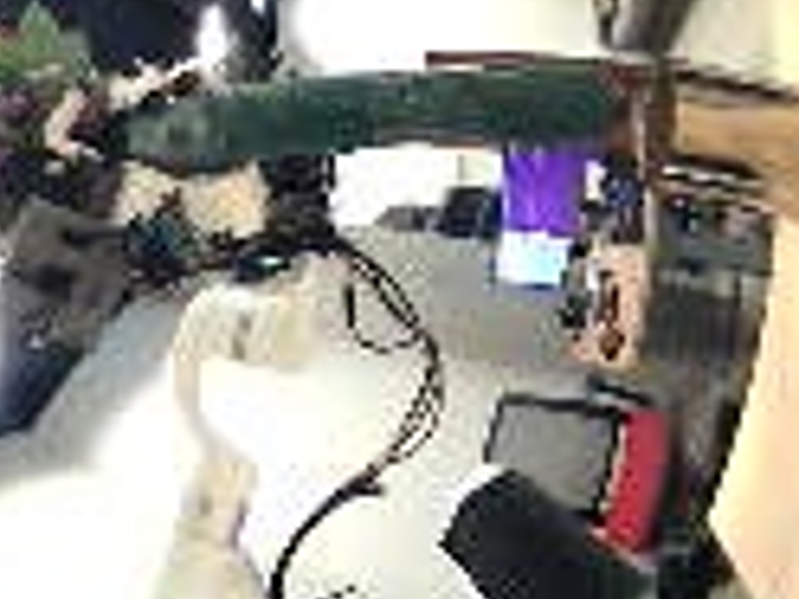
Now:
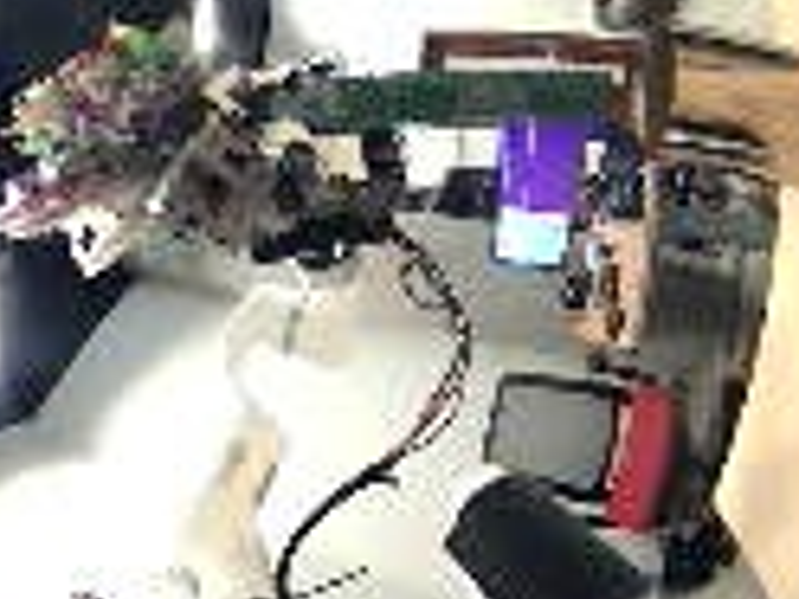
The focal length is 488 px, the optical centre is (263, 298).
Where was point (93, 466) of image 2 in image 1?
[92, 476]
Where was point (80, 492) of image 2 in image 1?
[78, 501]
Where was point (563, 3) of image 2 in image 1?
[566, 25]
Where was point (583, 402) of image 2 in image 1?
[580, 421]
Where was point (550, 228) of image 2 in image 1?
[551, 250]
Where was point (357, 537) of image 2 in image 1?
[353, 553]
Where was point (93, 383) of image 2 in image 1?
[91, 392]
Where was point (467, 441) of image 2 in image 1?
[464, 459]
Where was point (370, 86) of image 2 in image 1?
moved
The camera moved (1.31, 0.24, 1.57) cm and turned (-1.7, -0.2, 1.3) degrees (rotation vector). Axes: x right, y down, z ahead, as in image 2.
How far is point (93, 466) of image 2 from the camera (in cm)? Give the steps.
In image 1: (92, 476)
Lens distortion: too large to triangulate
Depth: about 273.1 cm
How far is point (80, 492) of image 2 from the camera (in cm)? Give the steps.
In image 1: (78, 501)
Lens distortion: too large to triangulate
Depth: about 246.6 cm
